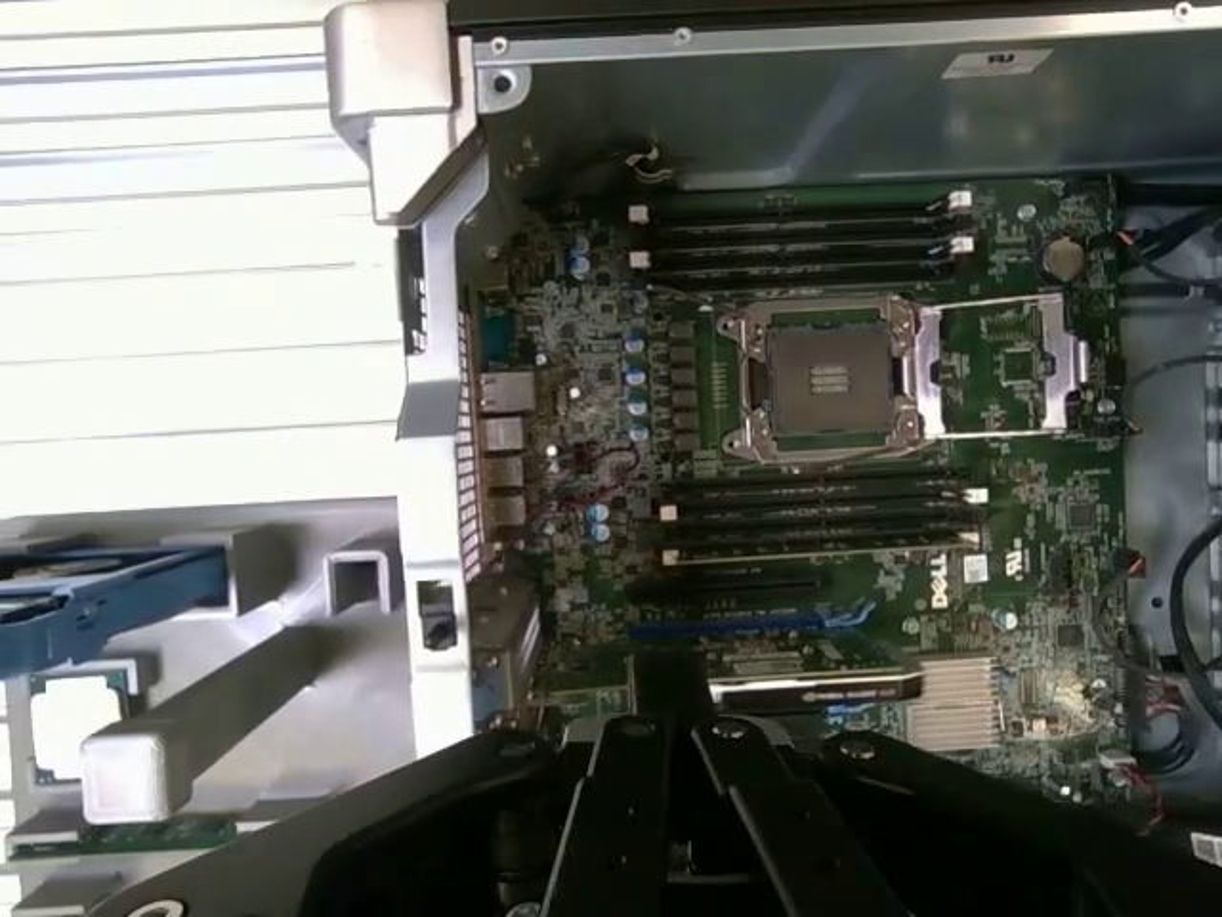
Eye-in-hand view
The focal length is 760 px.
would the square chip seen at (829,373) be more than 8.8 centimeters across
Yes or no? Answer: no
Estimate the camera's range to the motherboard seen at (799,428). Answer: Approximately 35.5 centimeters.
